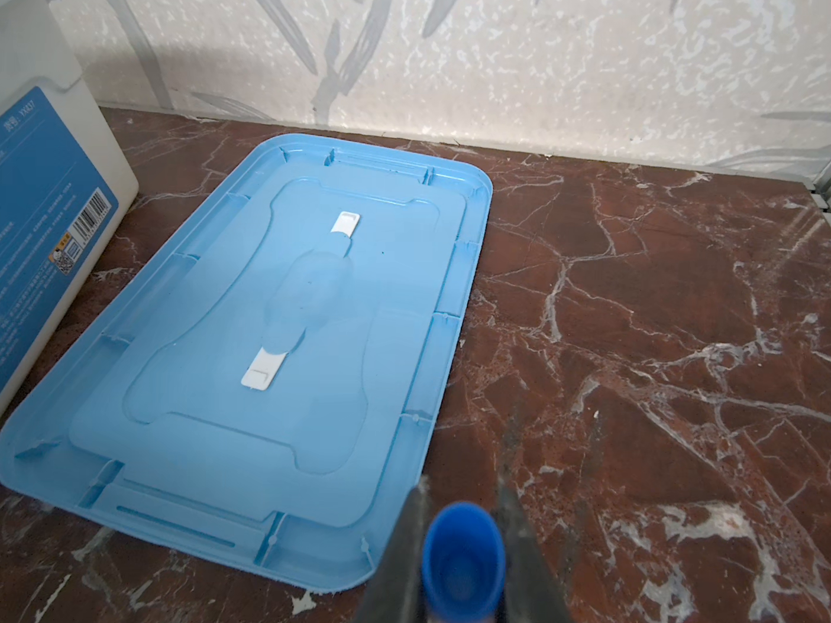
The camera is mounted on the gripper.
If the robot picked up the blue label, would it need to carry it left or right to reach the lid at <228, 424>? right
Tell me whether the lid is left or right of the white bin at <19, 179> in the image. right
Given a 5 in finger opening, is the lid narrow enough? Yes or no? no
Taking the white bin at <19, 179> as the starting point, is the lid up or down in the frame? down
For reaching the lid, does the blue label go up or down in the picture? down
